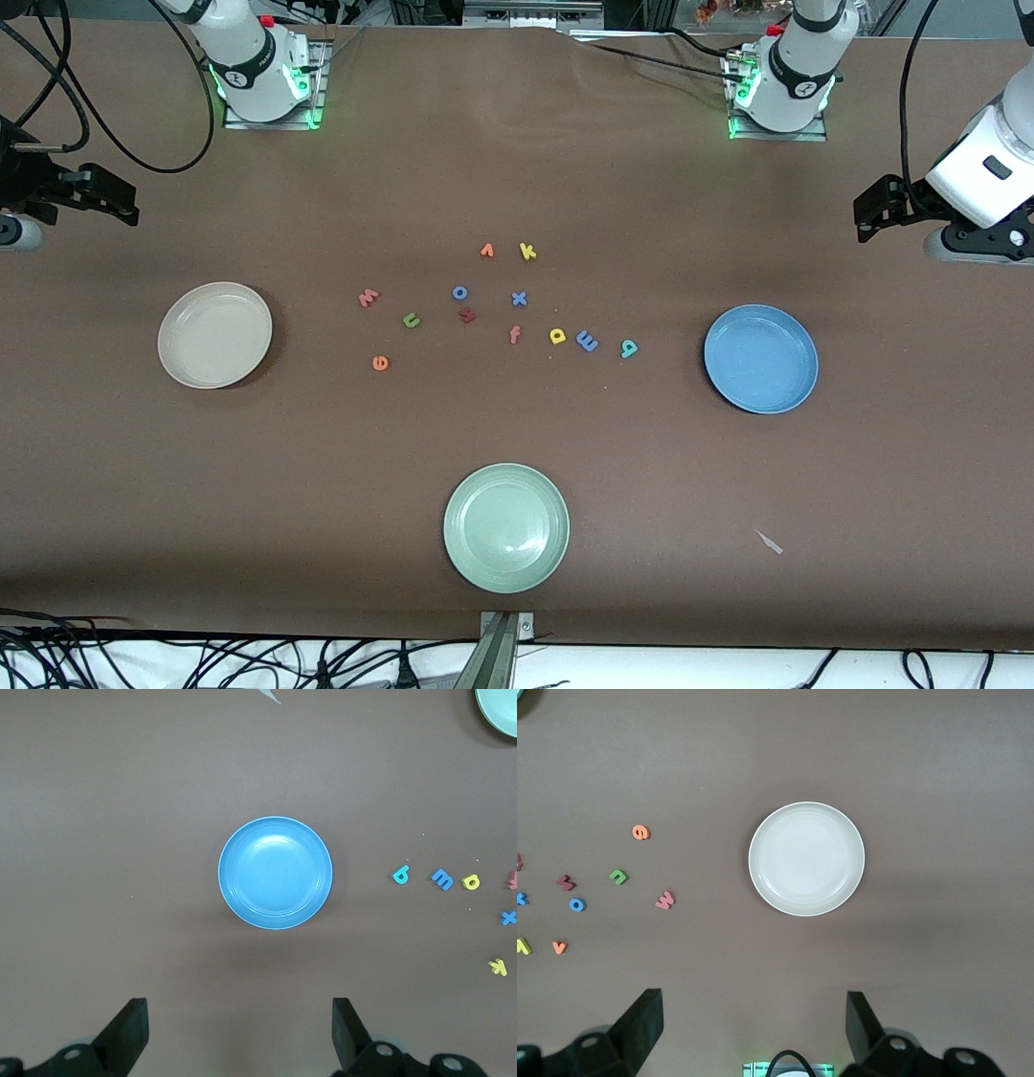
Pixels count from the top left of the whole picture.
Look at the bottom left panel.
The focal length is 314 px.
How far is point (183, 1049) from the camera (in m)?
0.636
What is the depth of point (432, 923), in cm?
57.1
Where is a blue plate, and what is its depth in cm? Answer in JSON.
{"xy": [275, 873], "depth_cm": 56.0}
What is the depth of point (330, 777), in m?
0.535
